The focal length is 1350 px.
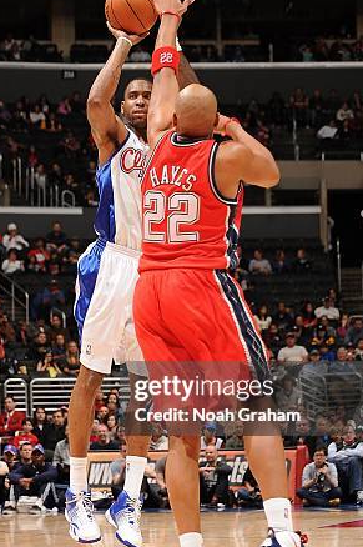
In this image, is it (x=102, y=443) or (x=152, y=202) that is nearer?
(x=152, y=202)

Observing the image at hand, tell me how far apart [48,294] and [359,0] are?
20.1 meters

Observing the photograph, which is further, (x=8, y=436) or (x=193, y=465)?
(x=8, y=436)

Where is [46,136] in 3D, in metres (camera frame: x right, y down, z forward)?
(-3.72, -3.77, 37.17)

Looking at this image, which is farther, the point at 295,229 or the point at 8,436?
the point at 295,229

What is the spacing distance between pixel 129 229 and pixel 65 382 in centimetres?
1464

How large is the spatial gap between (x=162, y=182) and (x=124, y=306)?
176 cm

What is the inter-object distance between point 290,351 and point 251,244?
8997mm

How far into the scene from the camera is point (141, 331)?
7360 mm

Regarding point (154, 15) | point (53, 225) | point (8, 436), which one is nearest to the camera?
point (154, 15)

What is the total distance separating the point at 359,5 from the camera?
4340 cm

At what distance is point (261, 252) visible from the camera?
1253 inches

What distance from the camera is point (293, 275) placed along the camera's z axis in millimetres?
30192

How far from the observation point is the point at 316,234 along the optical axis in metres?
34.8

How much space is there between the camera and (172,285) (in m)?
7.24

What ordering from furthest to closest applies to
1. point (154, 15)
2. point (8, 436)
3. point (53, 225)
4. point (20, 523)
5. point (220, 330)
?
1. point (53, 225)
2. point (8, 436)
3. point (20, 523)
4. point (154, 15)
5. point (220, 330)

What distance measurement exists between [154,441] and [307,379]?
2495mm

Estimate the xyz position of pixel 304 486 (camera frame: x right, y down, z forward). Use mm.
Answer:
(1792, 3086, 19556)

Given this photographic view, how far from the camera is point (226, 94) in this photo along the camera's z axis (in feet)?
137

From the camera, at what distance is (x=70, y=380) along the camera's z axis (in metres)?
23.2

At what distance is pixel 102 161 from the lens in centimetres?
887

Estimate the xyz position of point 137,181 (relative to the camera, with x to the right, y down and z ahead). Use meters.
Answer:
(-0.29, -0.60, 8.83)

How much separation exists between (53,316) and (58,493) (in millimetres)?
6431
